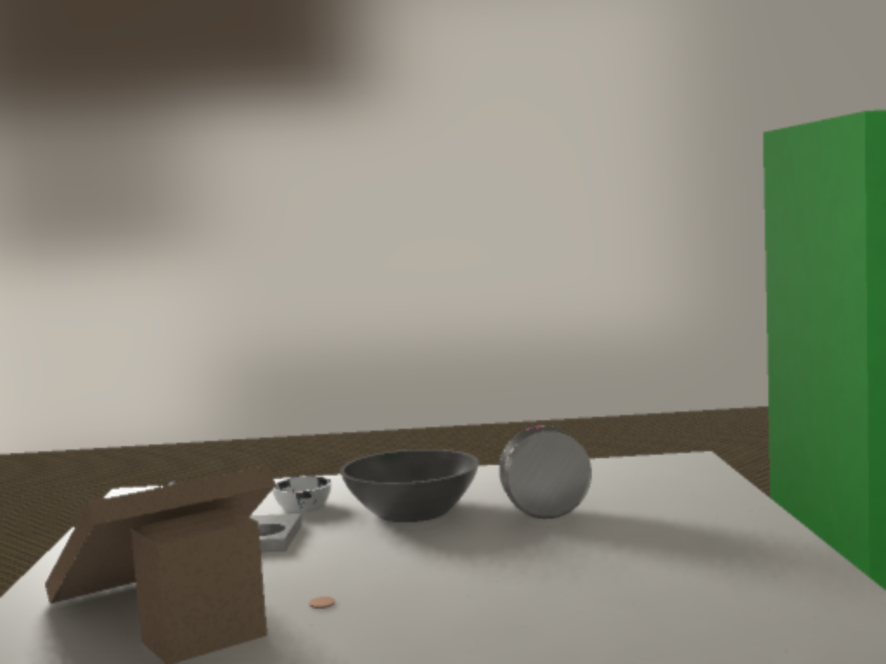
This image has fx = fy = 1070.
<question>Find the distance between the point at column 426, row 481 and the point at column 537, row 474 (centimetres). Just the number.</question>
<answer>10.5</answer>
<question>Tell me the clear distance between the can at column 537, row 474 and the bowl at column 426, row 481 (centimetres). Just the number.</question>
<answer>2.3</answer>
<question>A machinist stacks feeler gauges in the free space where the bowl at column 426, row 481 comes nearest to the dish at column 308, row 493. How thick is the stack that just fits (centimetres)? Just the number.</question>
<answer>2.6</answer>
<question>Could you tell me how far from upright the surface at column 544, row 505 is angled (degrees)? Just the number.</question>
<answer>1</answer>
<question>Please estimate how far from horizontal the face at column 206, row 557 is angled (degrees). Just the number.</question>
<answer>90</answer>
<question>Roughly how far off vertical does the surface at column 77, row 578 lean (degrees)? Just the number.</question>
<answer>57</answer>
